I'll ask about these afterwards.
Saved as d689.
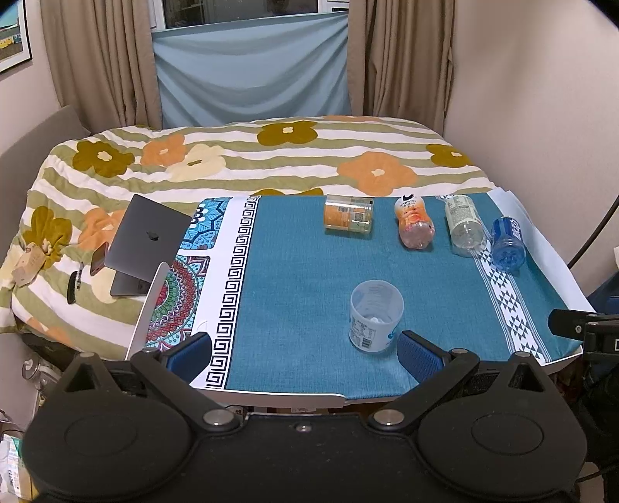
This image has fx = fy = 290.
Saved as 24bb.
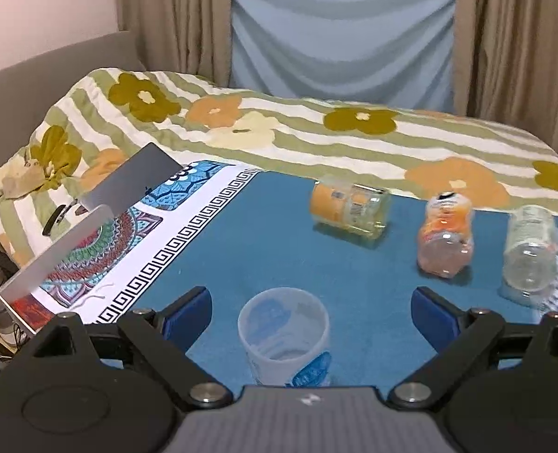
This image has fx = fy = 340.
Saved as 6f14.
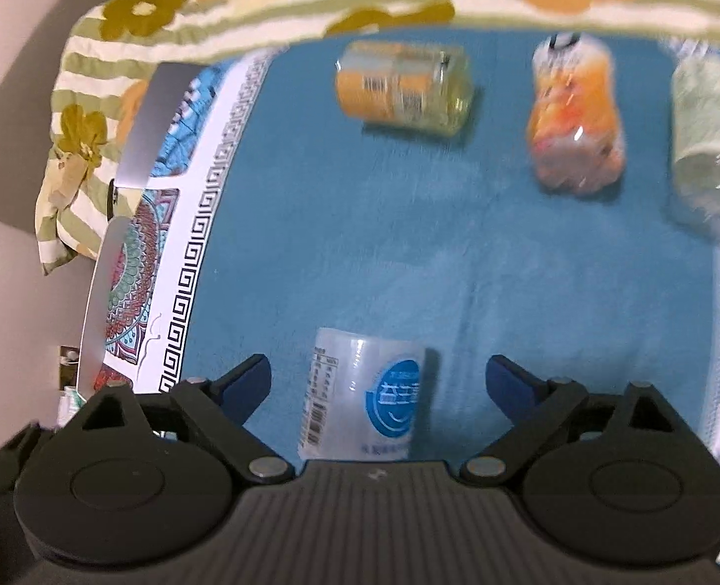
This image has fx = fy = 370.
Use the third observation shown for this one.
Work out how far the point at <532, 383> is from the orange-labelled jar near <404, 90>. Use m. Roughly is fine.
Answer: 0.18 m
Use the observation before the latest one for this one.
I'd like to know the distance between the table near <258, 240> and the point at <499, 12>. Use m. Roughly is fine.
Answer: 1.42 m
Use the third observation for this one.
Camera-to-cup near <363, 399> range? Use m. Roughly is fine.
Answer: 0.17 m
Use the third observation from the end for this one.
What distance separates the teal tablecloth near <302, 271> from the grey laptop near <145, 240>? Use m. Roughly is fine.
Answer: 0.50 m
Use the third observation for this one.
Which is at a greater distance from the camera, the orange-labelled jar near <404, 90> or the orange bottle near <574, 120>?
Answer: the orange-labelled jar
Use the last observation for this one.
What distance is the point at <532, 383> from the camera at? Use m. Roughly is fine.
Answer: 0.10 m
